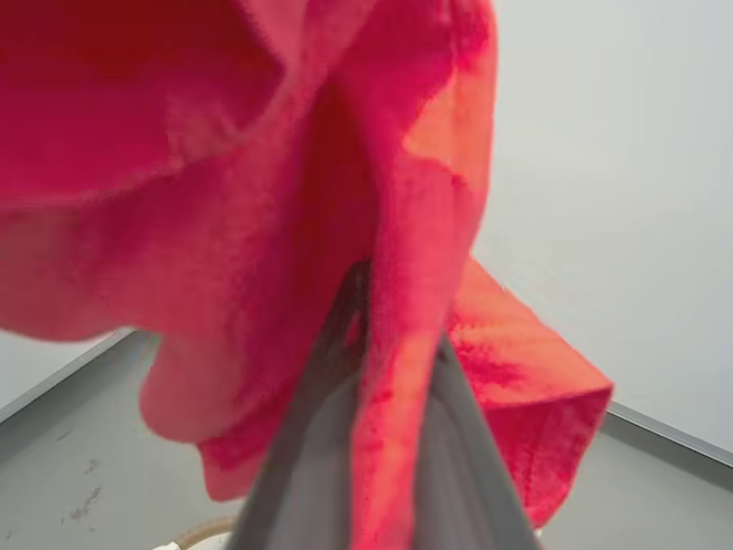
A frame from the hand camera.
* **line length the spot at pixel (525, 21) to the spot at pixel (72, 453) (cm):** 71.9
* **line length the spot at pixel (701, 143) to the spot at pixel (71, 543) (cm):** 75.5
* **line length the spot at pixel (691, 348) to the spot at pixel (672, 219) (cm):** 15.2
